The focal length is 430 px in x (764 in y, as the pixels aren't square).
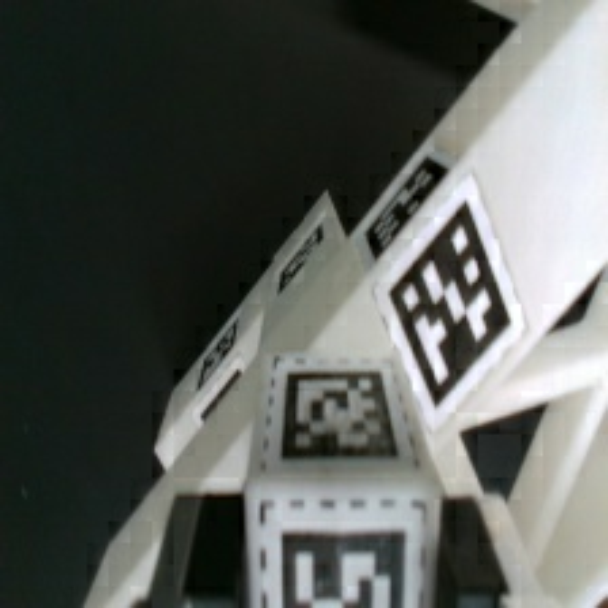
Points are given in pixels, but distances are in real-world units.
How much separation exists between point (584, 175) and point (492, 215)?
0.059 feet

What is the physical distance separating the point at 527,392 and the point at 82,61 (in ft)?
0.58

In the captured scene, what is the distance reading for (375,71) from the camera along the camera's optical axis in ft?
0.58

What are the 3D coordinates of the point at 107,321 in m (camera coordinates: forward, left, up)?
(0.194, 0.091, -0.006)

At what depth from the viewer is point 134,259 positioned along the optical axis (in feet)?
0.62

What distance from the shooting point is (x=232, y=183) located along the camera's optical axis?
18.4cm

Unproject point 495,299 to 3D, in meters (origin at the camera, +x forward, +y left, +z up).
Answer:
(0.088, -0.038, 0.000)

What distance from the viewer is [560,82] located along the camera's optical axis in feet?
0.27

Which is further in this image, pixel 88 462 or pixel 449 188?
pixel 88 462

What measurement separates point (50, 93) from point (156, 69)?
0.147 feet

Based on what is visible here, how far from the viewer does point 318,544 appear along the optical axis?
0.06 meters

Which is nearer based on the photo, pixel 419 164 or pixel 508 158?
pixel 508 158

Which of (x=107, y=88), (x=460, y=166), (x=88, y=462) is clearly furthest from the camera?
(x=88, y=462)

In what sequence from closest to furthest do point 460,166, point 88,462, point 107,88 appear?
1. point 460,166
2. point 107,88
3. point 88,462

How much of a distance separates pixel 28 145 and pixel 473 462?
21.5 cm

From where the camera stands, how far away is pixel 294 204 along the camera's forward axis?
0.18 m

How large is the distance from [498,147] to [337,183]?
0.10 meters

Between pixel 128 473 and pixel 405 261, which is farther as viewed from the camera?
pixel 128 473

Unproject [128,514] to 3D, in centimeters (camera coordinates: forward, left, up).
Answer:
(20.9, 8.7, -5.9)

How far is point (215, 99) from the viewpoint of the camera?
0.18m

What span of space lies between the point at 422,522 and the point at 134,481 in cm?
17.7

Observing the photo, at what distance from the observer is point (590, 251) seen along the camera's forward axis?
8.6cm

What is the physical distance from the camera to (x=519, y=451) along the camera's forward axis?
0.21m
